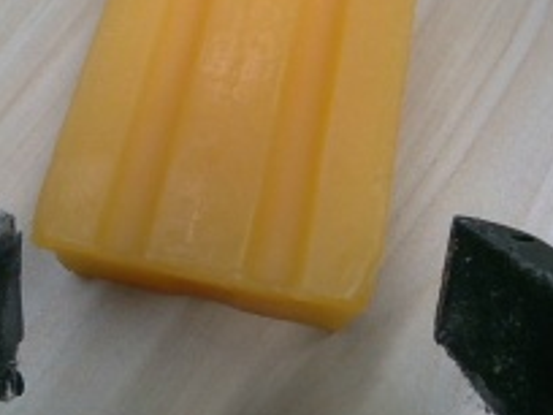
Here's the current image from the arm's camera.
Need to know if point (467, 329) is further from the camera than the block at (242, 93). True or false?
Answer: False.
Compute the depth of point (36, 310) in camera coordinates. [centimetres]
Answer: 14.0 cm.
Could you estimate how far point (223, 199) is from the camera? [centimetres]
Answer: 12.2 cm.
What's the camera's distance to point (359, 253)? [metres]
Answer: 0.121 m.
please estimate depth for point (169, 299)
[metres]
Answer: 0.143 m.
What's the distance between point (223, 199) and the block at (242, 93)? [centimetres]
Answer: 2.5 cm.
